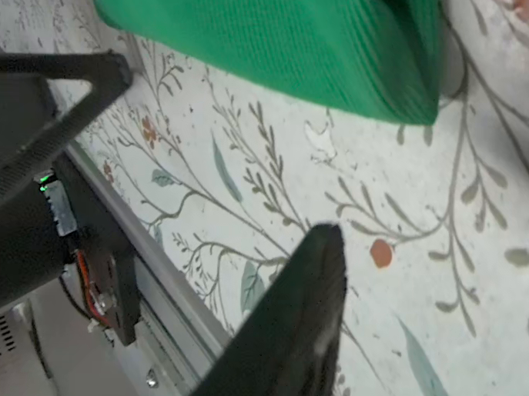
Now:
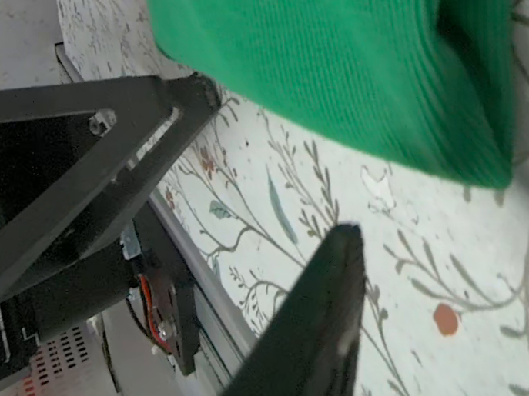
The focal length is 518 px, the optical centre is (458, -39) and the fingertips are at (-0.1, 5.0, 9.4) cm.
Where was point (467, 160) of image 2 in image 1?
[400, 103]
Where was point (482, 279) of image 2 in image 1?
[413, 212]
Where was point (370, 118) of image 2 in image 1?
[313, 67]
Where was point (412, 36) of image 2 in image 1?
out of view
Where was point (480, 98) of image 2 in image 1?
[411, 49]
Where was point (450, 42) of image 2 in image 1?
out of view
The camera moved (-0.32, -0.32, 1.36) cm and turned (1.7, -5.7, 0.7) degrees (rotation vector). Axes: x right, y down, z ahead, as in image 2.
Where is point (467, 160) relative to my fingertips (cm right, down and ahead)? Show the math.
Match in image 1: (400, 103)
Lens distortion: small
Without the rotation = (400, 103) rotated by (-1.7, 5.7, -0.7) degrees = (453, 119)
Disparity in y = 119 - 160 = -41 px
Pixels from centre = 119 - (-39) = 158 px
Depth = (focal length * move down - pixels from centre * move ahead) / disparity = (518 * (-0.32) - 158 * 1.36) / (-41) = (-165.76 - 214.88) / (-41) = -380.64 / (-41) = 9.3 cm
Right of the camera ~ 0.2 cm
Down from the camera ~ 3.3 cm
Offset = (right, down, depth) - fingertips = (0.2, 3.3, 9.3) - (-0.1, 5.0, 9.4) = (0.3, -1.7, -0.1) cm
If I closed now, would that point be between the fingertips? maybe
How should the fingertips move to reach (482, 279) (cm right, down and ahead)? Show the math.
Match in image 1: (413, 212)
Lens distortion: small
Without the rotation = (413, 212) rotated by (-1.7, 5.7, -0.7) degrees = (468, 231)
Disparity in y = 231 - 279 = -48 px
Pixels from centre = 231 - (-39) = 270 px
Depth = (focal length * move down - pixels from centre * move ahead) / disparity = (518 * (-0.32) - 270 * 1.36) / (-48) = (-165.76 - 367.2) / (-48) = -532.96 / (-48) = 11.1 cm
Right of the camera ~ 0.5 cm
Down from the camera ~ 6.4 cm
Offset = (right, down, depth) - fingertips = (0.5, 6.4, 11.1) - (-0.1, 5.0, 9.4) = (0.6, 1.4, 1.7) cm
If I closed now, would that point be between the fingertips? no
